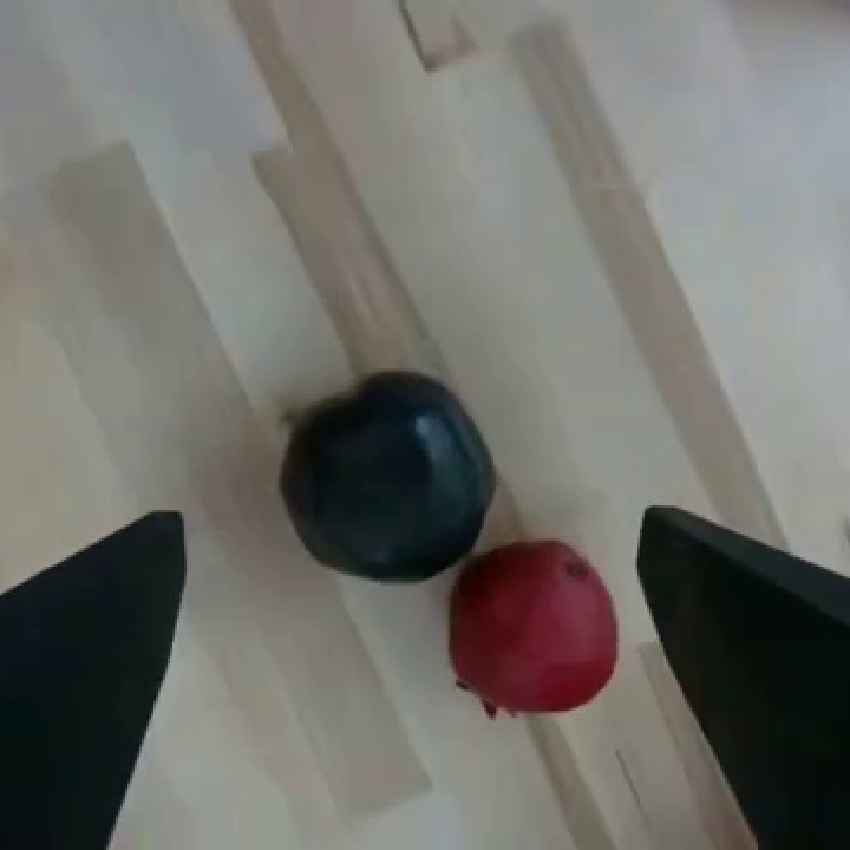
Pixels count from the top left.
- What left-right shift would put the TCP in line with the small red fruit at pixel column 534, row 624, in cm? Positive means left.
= -3.4
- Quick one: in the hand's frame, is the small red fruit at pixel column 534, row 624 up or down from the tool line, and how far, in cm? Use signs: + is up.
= -6.0
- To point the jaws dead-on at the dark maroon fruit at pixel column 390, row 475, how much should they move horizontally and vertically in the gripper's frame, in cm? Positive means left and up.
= 0.2, -2.3
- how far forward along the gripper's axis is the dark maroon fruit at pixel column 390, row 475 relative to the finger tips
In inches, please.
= 3.0
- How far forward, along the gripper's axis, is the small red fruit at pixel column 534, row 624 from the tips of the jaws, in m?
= 0.066
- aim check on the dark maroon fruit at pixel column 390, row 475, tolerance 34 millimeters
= Yes.
